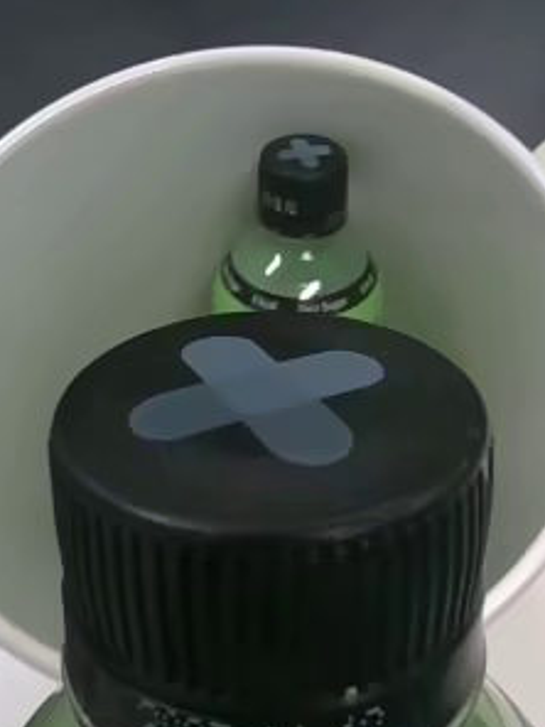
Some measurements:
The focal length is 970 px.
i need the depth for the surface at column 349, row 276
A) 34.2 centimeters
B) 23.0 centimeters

A

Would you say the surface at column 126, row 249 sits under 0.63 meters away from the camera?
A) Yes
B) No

A

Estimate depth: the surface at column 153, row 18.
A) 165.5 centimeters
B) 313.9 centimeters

A

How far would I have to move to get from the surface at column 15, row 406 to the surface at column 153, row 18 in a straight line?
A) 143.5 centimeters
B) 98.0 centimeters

A

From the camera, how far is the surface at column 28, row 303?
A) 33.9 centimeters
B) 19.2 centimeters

A

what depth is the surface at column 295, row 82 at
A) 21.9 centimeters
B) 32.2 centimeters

B

